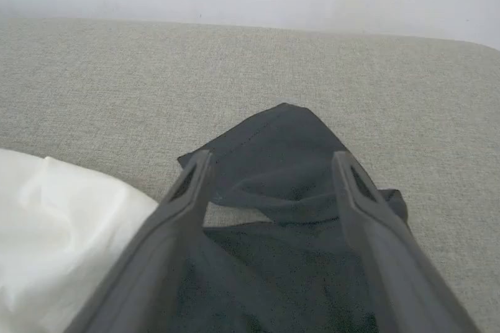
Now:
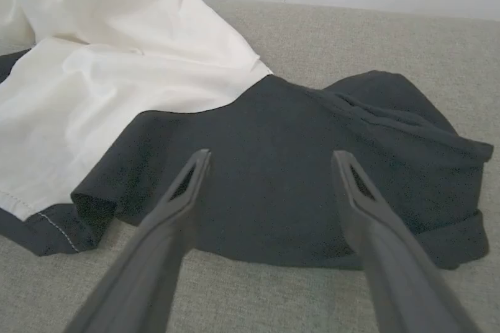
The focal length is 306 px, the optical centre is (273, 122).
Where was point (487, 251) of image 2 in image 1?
hidden
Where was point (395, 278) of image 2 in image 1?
on the gripper
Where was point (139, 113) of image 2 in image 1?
moved
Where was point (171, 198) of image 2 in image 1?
on the gripper
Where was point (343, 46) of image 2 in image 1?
[254, 75]
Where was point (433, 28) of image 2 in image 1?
[342, 49]
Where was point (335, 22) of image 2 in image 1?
[246, 47]
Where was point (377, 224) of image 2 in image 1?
on the gripper
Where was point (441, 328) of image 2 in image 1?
on the gripper
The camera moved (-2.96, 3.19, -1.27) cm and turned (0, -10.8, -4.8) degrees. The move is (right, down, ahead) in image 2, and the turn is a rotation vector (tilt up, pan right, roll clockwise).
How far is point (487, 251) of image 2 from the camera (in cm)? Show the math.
Match in image 1: hidden, so can't triangulate
Estimated depth ≈ 17.2 cm
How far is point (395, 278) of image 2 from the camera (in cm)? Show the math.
Match in image 1: it moves with the camera, so can't triangulate
Estimated depth ≈ 6.4 cm
